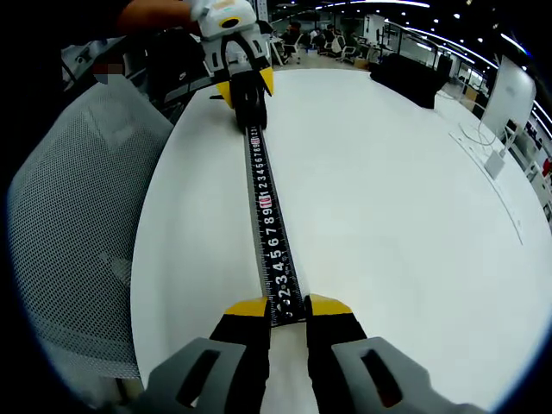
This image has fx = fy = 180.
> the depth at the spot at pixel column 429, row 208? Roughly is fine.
16 centimetres.
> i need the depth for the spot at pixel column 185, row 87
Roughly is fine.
77 centimetres.
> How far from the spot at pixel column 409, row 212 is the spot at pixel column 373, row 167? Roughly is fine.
7 centimetres.
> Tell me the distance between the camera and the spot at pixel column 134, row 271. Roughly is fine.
14 centimetres.
